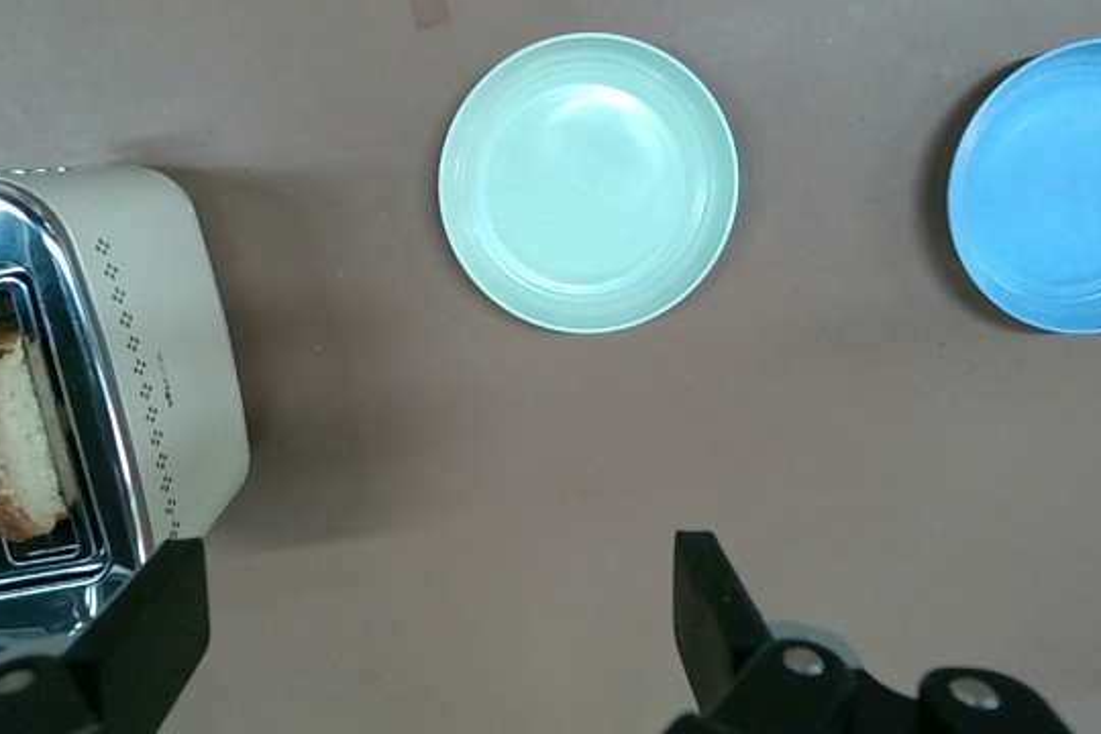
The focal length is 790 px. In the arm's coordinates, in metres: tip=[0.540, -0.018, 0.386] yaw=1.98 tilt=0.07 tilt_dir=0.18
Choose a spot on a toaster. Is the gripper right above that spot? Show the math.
Toaster: pixel (84, 259)
Going straight down, the gripper lands at: (489, 257)
Error right in the picture ≈ -0.195 m
Error up in the picture ≈ 0.027 m
Picture right, in the arm's axes = (cos(yaw), sin(yaw)) = (cos(1.98), sin(1.98)) = (-0.398, 0.917)
Picture up, in the arm's axes = (-sin(yaw), cos(yaw)) = (-0.917, -0.398)
Move = error right × picture right + error up × picture up = -0.195 × (-0.398, 0.917) + 0.027 × (-0.917, -0.398) = (0.053, -0.190) m
Goal = tip + move = (0.540, -0.018) + (0.053, -0.190) = (0.593, -0.208) m
Length of the move = √(0.053² + (-0.190)²) = 0.197 m
Lined up (within 0.02 m)? 0.197 ≥ 0.02, so no
